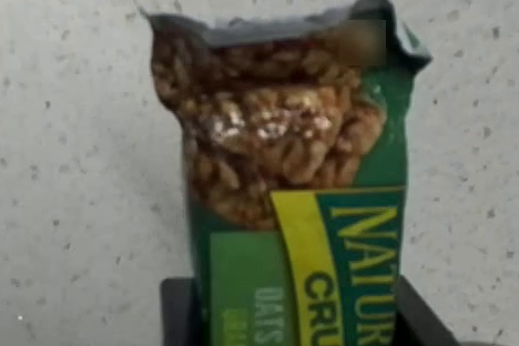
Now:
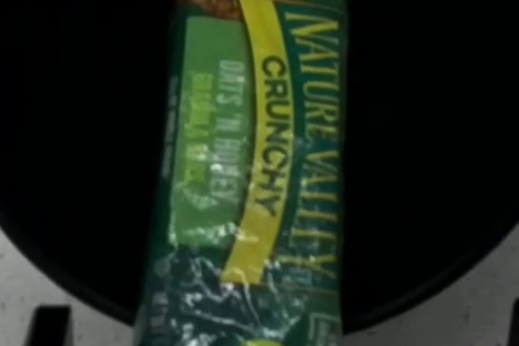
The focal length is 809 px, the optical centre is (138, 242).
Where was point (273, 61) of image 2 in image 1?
moved
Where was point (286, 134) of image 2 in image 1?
moved
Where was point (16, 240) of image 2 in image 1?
out of view
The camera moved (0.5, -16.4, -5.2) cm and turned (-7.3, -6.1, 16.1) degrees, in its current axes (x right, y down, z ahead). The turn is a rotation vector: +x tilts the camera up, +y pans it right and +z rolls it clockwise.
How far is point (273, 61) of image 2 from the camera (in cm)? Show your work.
Same point in image 1: it moved, so can't triangulate
Depth ≈ 17.4 cm
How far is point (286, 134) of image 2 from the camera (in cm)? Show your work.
Same point in image 1: it moved, so can't triangulate
Depth ≈ 16.9 cm
